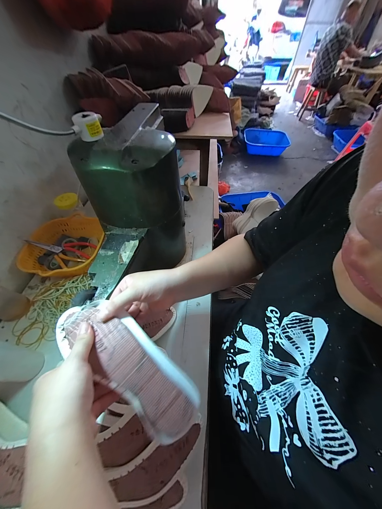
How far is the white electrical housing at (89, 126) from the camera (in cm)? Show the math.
Endpoints: (72, 128), (102, 128)
Real span ≈ 5.4 cm
Span in the image = 102 − 72 = 30 px
Focal length ≈ 180 px
Depth = focal length × real span / span in the image = 180 × 5.4 / 30 = 32.4 cm
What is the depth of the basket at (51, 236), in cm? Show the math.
Endpoints: (23, 246), (101, 246)
Real span ≈ 23.9 cm
Span in the image = 101 − 23 = 78 px
Depth = focal length × real span / span in the image = 180 × 23.9 / 78 = 55.2 cm
